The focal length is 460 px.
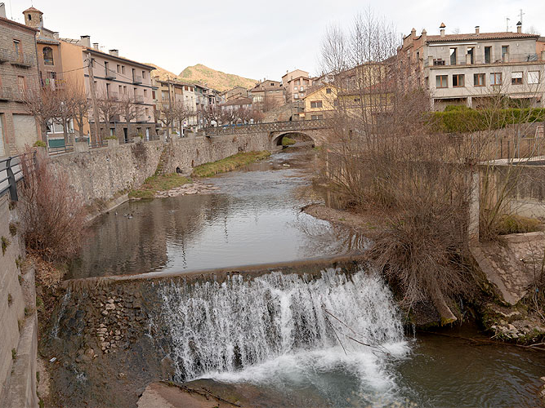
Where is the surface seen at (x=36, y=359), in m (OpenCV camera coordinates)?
(-5.36, 3.53, 10.36)

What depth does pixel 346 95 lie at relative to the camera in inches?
874

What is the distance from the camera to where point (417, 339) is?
1262cm

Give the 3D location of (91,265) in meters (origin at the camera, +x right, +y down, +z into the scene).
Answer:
(-6.09, 2.07, 15.33)

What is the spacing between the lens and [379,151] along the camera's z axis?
20.5 metres

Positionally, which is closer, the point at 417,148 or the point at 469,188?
the point at 469,188

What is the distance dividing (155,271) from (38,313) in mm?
3572

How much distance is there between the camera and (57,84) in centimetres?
4161

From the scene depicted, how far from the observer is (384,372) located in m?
11.1

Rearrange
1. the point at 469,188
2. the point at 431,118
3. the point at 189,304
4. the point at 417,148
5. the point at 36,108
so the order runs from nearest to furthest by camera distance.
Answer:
the point at 189,304 → the point at 469,188 → the point at 417,148 → the point at 431,118 → the point at 36,108

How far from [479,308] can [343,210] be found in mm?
10505

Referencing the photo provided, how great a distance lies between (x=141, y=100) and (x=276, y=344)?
5022 cm

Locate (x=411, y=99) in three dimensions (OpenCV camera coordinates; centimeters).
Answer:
(626, -469, 2057)

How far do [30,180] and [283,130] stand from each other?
141ft

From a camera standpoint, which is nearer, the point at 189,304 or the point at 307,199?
the point at 189,304

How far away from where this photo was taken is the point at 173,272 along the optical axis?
1409cm

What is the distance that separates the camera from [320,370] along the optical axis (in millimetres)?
11366

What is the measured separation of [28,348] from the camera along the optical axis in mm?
9192

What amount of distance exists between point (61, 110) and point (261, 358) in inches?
893

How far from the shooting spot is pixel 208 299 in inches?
503

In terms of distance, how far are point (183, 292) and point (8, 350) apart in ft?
16.4

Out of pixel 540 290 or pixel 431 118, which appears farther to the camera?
pixel 431 118

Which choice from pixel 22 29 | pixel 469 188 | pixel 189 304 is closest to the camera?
pixel 189 304
